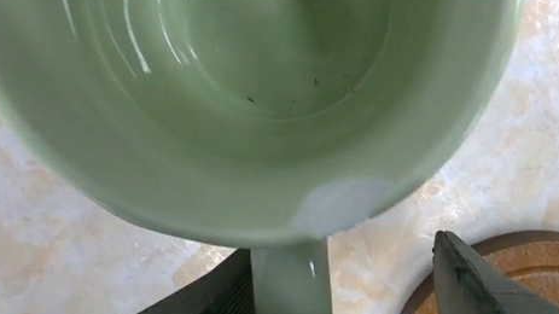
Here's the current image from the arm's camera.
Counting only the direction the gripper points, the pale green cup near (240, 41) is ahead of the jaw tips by 5.5 cm.
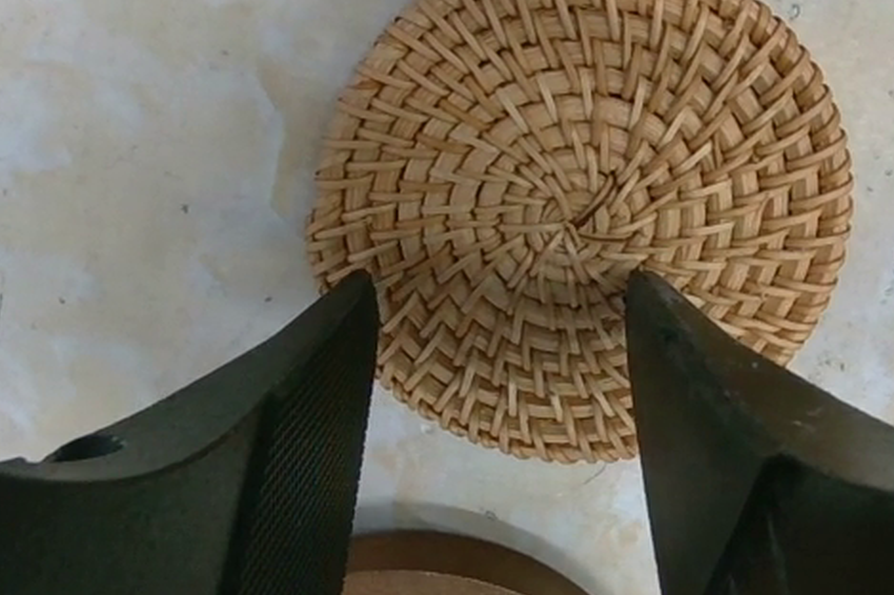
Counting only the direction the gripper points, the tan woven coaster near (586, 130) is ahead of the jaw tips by 1.9 cm.
